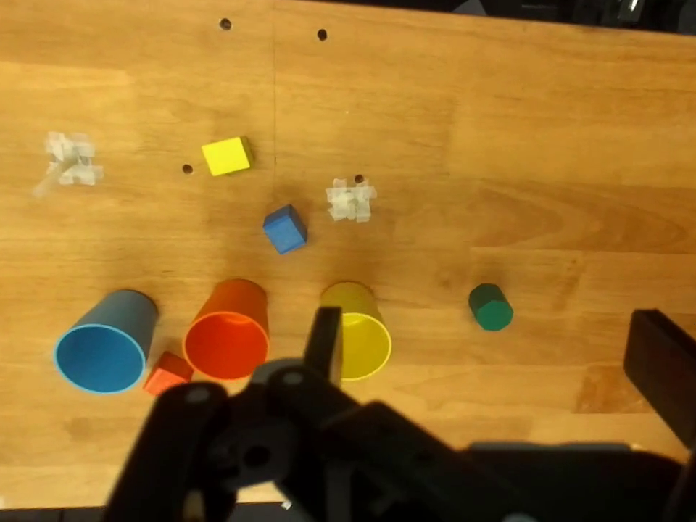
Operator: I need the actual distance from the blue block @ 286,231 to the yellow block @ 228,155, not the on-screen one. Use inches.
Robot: Best guess: 3.4 inches.
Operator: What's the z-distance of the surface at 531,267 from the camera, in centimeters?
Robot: The camera is 56.4 centimeters from the surface at 531,267.
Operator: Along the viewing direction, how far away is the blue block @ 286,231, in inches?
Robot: Estimated at 19.8 inches.
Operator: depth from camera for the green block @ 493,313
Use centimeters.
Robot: Somewhere near 53.8 centimeters.
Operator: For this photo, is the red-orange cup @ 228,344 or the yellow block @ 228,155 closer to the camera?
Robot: Should be the yellow block.
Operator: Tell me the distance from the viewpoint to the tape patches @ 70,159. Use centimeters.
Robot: 49.5 centimeters.
